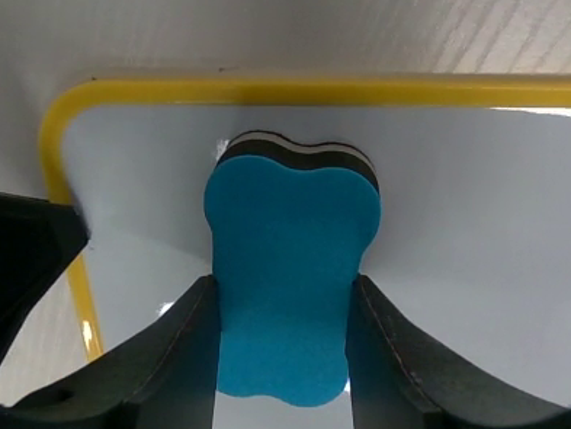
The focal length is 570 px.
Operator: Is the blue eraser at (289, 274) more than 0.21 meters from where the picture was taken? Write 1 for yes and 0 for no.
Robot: 0
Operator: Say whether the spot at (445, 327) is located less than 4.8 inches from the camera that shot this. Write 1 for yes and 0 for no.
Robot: 0
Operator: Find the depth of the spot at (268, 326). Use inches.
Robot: 5.9 inches.
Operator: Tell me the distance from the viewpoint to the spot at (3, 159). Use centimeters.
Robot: 15.8 centimeters.
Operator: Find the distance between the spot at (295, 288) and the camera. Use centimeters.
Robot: 14.6 centimeters.
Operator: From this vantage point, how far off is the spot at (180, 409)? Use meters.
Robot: 0.089 meters.
